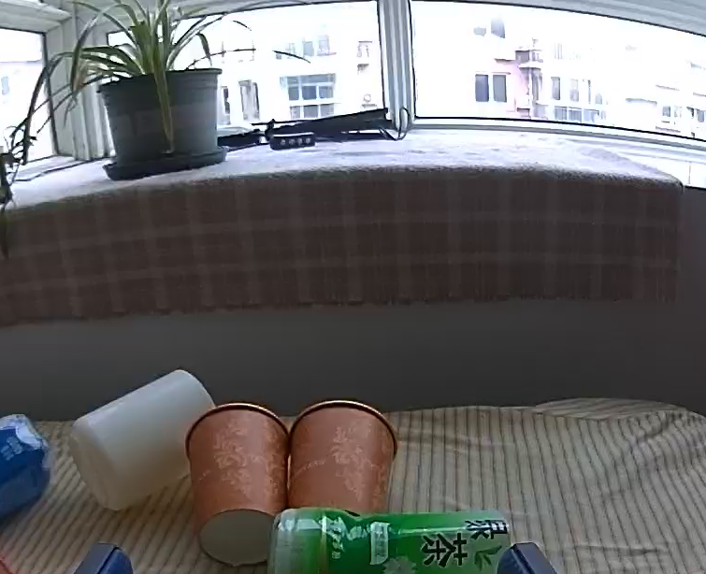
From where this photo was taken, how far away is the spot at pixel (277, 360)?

roughly 56.7 centimetres

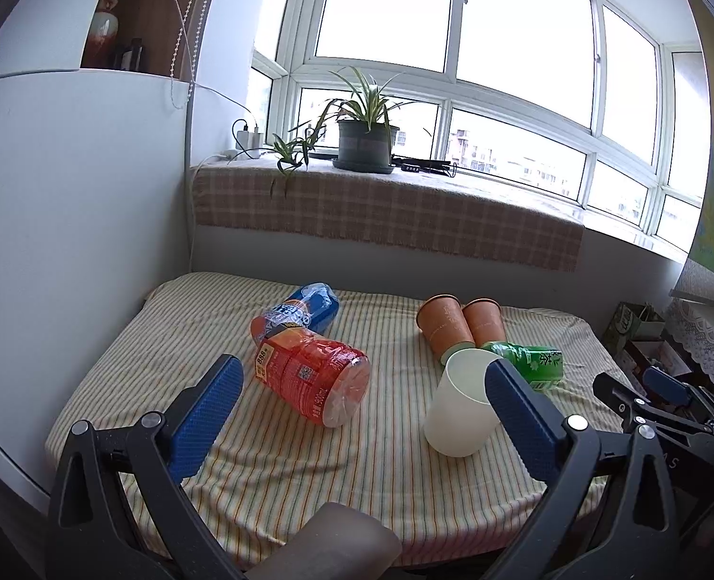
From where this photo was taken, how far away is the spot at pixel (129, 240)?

roughly 39.7 centimetres

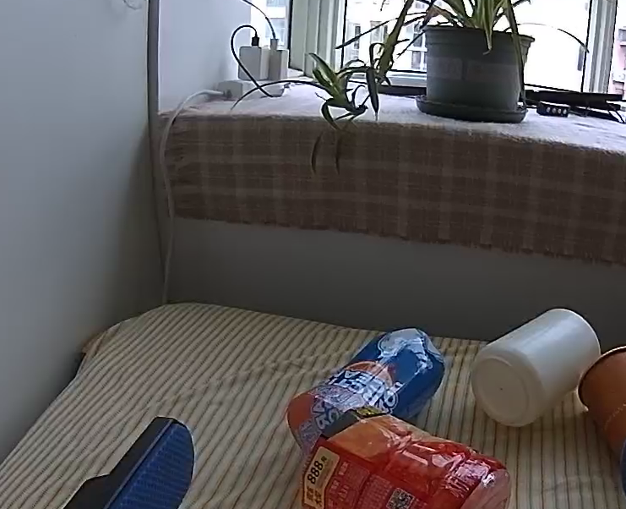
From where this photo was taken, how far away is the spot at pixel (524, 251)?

roughly 54.9 centimetres

